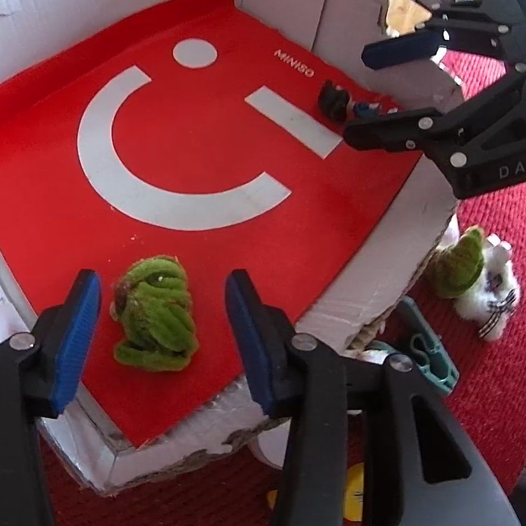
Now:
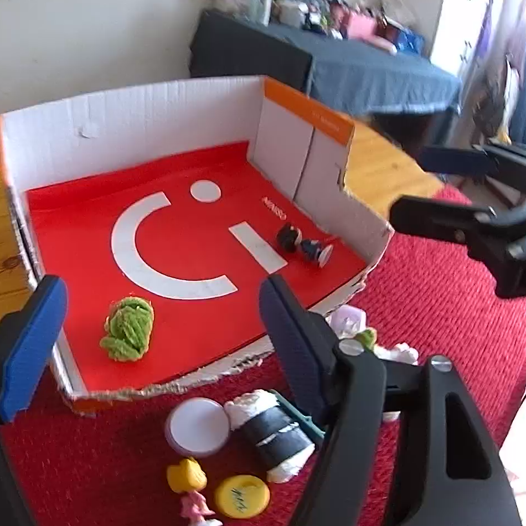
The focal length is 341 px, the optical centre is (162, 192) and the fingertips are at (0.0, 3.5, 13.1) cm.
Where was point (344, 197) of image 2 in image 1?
[389, 42]
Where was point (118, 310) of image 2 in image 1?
[130, 296]
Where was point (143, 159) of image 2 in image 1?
[97, 26]
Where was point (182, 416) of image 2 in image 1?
[273, 432]
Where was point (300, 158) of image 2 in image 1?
out of view
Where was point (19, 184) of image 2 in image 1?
out of view
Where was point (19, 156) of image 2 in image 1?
out of view
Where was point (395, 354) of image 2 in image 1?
[489, 252]
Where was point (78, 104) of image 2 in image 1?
out of view
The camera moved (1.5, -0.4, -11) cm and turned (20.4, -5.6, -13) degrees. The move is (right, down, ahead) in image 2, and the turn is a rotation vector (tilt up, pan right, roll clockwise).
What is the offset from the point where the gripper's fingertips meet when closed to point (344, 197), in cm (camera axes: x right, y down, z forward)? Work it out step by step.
Match in image 1: (389, 42)
Lens distortion: too large to triangulate
Estimated depth ≈ 29.0 cm
Right of the camera ≈ 17.3 cm
Down from the camera ≈ 0.5 cm
Offset = (right, down, depth) - fingertips = (17.3, 0.5, 29.0) - (0.0, 3.5, 13.1) = (17.3, -3.0, 15.9) cm
Between the fingers? no
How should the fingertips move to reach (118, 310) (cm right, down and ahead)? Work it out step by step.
Match in image 1: (130, 296)
Lens distortion: small
With the camera's turn undone = (130, 296) rotated by (-20.4, 5.6, 13) degrees = (118, 441)
Parallax in y = 441 - 310 = 131 px
Pixels from centre = 441 - 192 = 249 px
Depth = (focal length · move down - pixels from centre · move ahead) / parallax = (341 · (-0.4) - 249 · (-11)) / 131 = (-136.4 - (-2739)) / 131 = 2602.6 / 131 = 19.9 cm
Right of the camera ≈ -2.6 cm
Down from the camera ≈ 7.2 cm
Offset = (right, down, depth) - fingertips = (-2.6, 7.2, 19.9) - (0.0, 3.5, 13.1) = (-2.6, 3.7, 6.8) cm
Between the fingers? no
